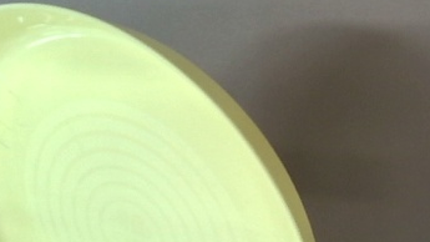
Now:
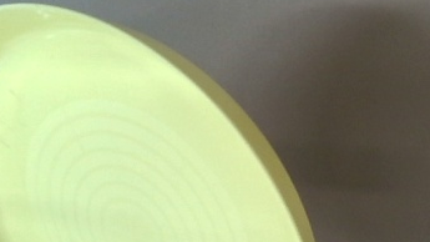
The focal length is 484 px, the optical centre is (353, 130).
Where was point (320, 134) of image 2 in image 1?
hidden
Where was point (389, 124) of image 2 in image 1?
[274, 130]
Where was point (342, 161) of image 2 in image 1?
hidden
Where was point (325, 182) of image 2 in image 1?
hidden
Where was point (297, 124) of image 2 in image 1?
hidden
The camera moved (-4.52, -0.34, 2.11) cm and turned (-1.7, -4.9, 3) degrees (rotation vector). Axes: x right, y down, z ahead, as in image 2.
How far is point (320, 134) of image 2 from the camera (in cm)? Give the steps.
In image 1: hidden, so can't triangulate
Estimated depth ≈ 31.0 cm
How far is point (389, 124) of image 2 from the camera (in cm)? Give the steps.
In image 1: (274, 130)
Lens distortion: small
Corrected for the turn = (274, 130) rotated by (1.7, 4.9, -3) degrees = (316, 119)
Disparity in x = 316 - 389 = -73 px
Pixels from centre = 316 - 353 = -37 px
Depth = (focal length * move right - pixels from centre * move ahead) / disparity = (484 * (-4.52) - (-37) * 2.11) / (-73) = (-2187.68 - (-78.07)) / (-73) = -2109.61 / (-73) = 28.9 cm
